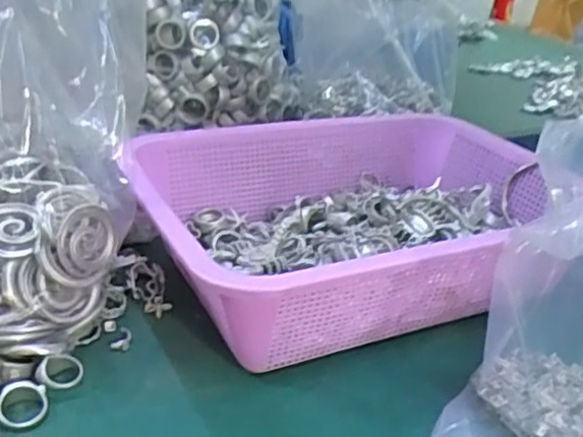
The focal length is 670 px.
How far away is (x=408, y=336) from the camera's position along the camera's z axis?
0.423m

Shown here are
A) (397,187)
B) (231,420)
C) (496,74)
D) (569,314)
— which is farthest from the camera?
(496,74)

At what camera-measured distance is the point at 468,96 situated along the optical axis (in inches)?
42.67

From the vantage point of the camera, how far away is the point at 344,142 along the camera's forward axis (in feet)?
1.848

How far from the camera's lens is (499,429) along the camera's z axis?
35.2 cm

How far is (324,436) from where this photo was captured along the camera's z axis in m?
0.338

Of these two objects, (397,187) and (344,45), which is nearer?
(397,187)

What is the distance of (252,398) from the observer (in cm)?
36.5

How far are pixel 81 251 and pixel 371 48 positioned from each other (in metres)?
0.412

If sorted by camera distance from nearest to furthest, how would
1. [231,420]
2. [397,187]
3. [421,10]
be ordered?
1. [231,420]
2. [397,187]
3. [421,10]

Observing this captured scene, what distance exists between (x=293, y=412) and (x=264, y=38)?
15.62 inches

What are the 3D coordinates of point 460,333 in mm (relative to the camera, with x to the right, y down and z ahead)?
(111, 76, 431)

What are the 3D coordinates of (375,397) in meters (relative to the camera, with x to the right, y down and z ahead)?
(0.047, 0.099, 0.366)

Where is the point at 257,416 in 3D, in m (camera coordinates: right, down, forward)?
(-0.018, 0.104, 0.353)

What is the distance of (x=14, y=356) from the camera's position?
14.19 inches

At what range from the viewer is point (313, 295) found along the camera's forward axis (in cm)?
33.8

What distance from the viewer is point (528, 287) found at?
38.2 cm

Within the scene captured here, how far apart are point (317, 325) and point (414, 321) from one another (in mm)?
76

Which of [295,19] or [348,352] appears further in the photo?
[295,19]

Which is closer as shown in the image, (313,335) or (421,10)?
(313,335)

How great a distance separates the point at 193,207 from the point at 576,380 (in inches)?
11.61

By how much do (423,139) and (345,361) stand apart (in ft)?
0.837

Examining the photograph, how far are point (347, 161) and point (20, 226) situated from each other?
10.96 inches
